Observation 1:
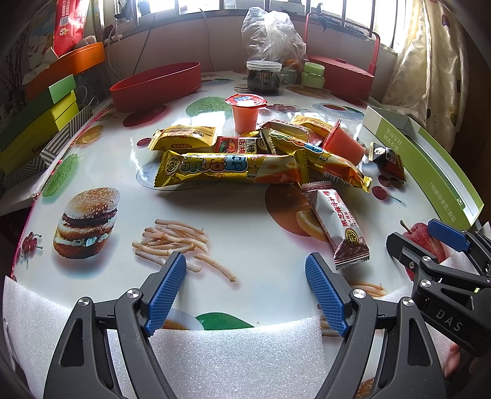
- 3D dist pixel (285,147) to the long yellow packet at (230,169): 61 mm.
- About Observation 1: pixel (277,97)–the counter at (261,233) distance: 284 mm.
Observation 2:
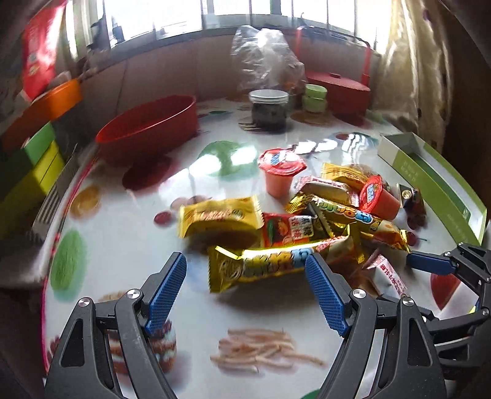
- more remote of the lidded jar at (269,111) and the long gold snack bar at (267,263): The lidded jar.
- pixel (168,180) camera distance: 238 mm.
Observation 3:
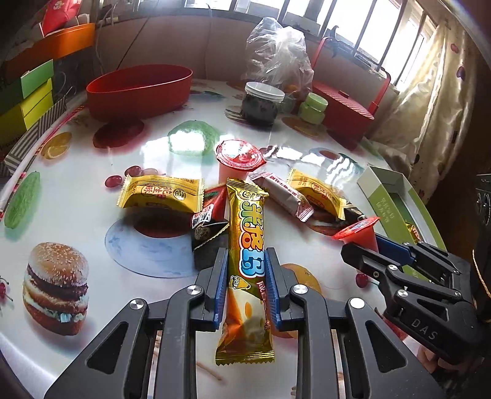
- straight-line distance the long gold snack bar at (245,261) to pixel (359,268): 91 mm.
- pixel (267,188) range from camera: 195 mm.
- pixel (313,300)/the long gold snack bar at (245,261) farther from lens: The long gold snack bar at (245,261).
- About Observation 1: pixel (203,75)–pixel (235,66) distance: 120 mm.
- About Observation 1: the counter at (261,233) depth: 135 mm.
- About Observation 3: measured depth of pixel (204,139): 242 mm.
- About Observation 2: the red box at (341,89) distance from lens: 343 mm.
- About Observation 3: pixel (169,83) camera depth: 229 mm.
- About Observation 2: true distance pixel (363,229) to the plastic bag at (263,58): 380 mm.
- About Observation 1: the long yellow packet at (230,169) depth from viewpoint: 148 mm.
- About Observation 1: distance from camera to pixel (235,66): 482 mm.
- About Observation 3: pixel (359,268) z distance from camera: 121 mm.
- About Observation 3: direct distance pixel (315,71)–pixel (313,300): 621 mm.
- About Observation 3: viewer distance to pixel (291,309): 70 mm.
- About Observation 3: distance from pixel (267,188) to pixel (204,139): 117 mm.
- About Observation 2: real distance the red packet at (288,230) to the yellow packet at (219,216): 62 mm.
